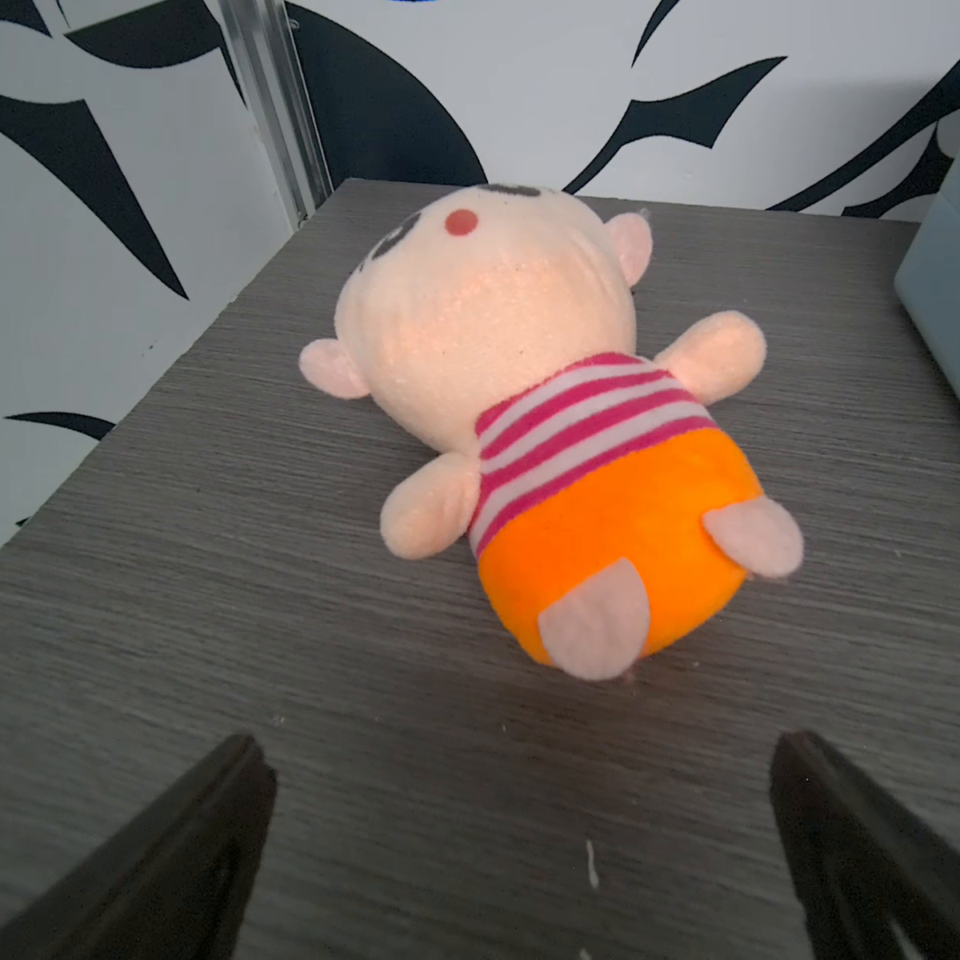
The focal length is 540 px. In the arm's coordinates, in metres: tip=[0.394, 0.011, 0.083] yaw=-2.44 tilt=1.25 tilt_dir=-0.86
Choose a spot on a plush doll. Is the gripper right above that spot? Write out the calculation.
Plush doll: pixel (558, 417)
Spot straight below the gripper: (512, 858)
Offset right in the picture ≈ 0.016 m
Offset up in the picture ≈ 0.091 m
Picture right, in the arm's axes = (cos(yaw), sin(yaw)) = (cos(-2.44), sin(-2.44)) = (-0.764, -0.645)
Picture up, in the arm's axes = (-sin(yaw), cos(yaw)) = (0.645, -0.764)
Move = offset right × picture right + offset up × picture up = 0.016 × (-0.764, -0.645) + 0.091 × (0.645, -0.764) = (0.046, -0.080) m
Target = tip + move = (0.394, 0.011) + (0.046, -0.080) = (0.440, -0.069) m
Distance to move = √(0.046² + (-0.080)²) = 0.092 m
Lined up (within 0.02 m)? 0.092 ≥ 0.02, so no
